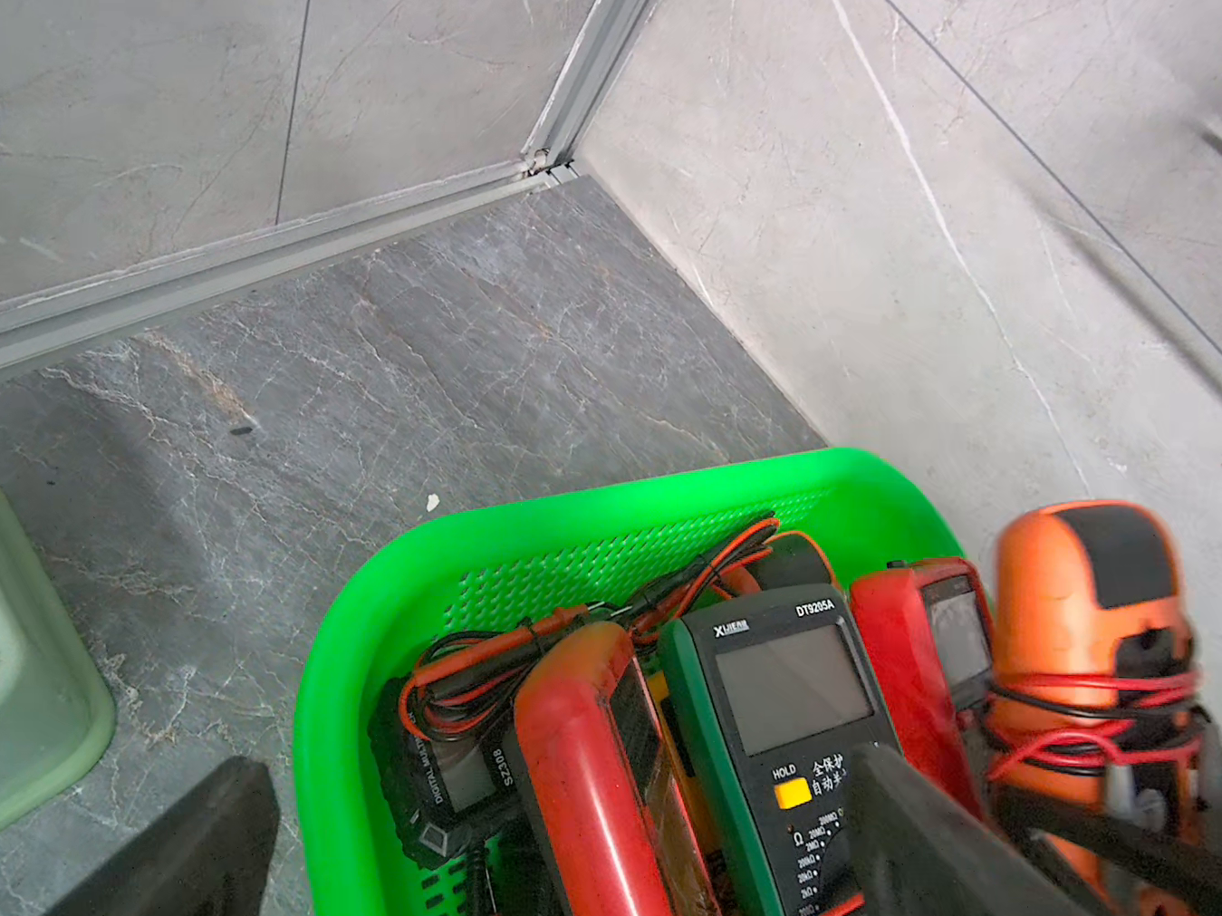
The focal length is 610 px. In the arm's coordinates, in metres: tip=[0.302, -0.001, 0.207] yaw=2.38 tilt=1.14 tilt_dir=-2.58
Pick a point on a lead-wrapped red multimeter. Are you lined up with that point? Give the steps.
Lead-wrapped red multimeter: pixel (593, 757)
Where the gripper would land, going straight down: (382, 839)
Error right in the image ≈ 0.054 m
Error up in the image ≈ 0.020 m
Image right, in the arm's axes = (cos(yaw), sin(yaw)) = (cos(2.38), sin(2.38)) = (-0.724, 0.690)
Image up, in the arm's axes = (-sin(yaw), cos(yaw)) = (-0.690, -0.724)
Move = error right · image right + error up · image up = 0.054 · (-0.724, 0.690) + 0.020 · (-0.690, -0.724) = (-0.053, 0.023) m
Target = tip + move = (0.302, -0.001) + (-0.053, 0.023) = (0.249, 0.022) m
Length of the move = √((-0.053)² + 0.023²) = 0.058 m
Lined up (within 0.02 m)? 0.058 ≥ 0.02, so no
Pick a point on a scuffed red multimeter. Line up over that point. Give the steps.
Scuffed red multimeter: pixel (919, 606)
Where the gripper would land, going straight down: (382, 839)
Error right in the image ≈ 0.242 m
Error up in the image ≈ 0.098 m
Image right, in the arm's axes = (cos(yaw), sin(yaw)) = (cos(2.38), sin(2.38)) = (-0.724, 0.690)
Image up, in the arm's axes = (-sin(yaw), cos(yaw)) = (-0.690, -0.724)
Move = error right · image right + error up · image up = 0.242 · (-0.724, 0.690) + 0.098 · (-0.690, -0.724) = (-0.243, 0.096) m
Target = tip + move = (0.302, -0.001) + (-0.243, 0.096) = (0.059, 0.095) m
Length of the move = √((-0.243)² + 0.096²) = 0.261 m
Already lined up (within 0.02 m)? 0.261 ≥ 0.02, so no
